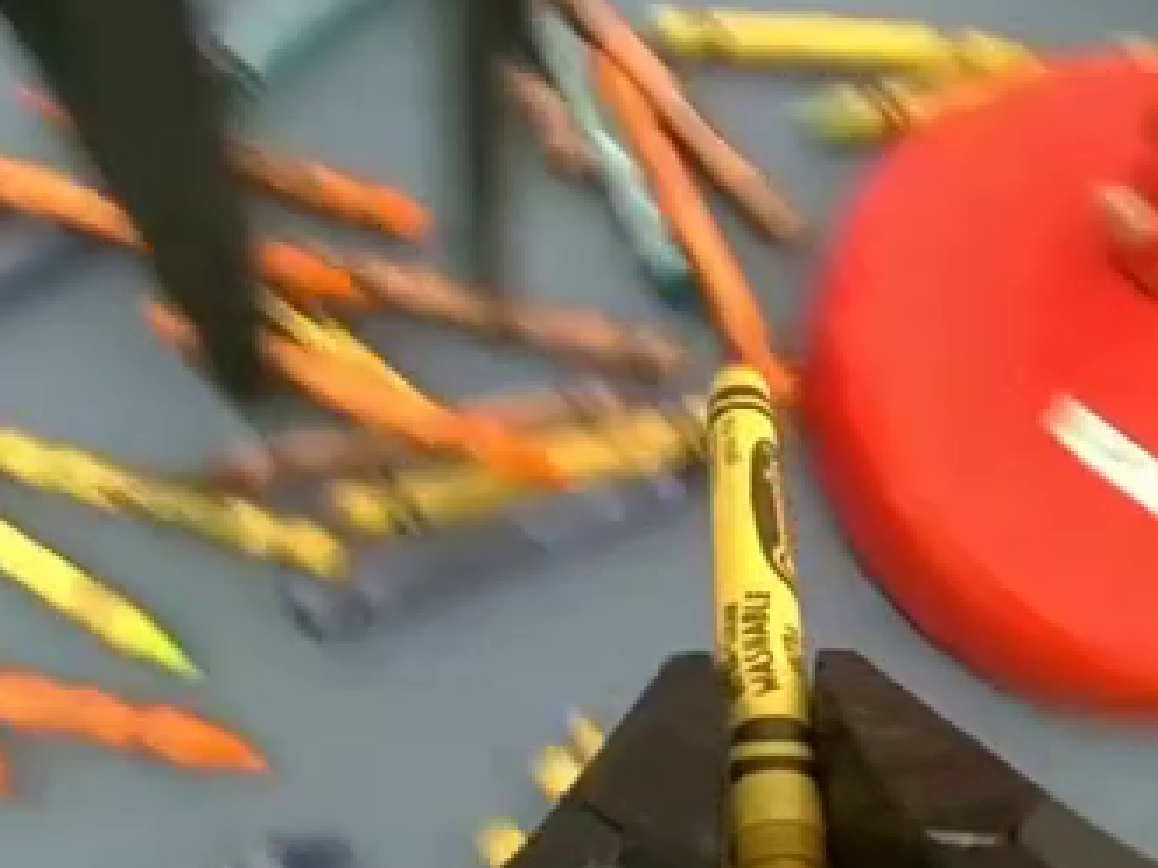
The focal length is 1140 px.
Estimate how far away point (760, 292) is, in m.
0.254
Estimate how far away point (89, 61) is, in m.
0.107
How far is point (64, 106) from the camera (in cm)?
10.9
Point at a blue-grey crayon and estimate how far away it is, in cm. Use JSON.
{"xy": [421, 572], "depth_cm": 22.3}
